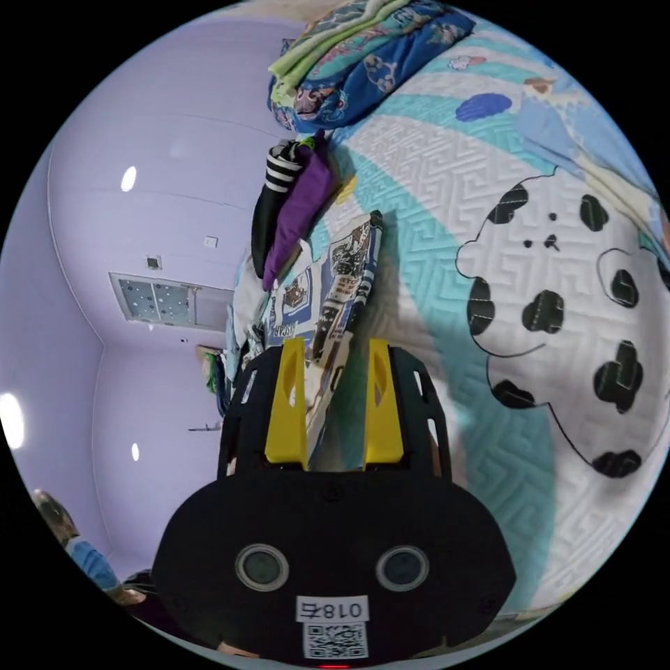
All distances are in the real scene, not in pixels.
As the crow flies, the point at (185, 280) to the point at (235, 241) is 659mm.
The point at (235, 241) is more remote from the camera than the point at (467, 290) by 1106mm.
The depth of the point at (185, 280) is 1397mm.
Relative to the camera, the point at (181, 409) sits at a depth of 2114mm.
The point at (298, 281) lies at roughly 329mm from the camera.
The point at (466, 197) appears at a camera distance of 102mm.
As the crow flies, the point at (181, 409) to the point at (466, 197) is 3171mm.
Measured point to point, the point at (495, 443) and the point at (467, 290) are 94mm apart.
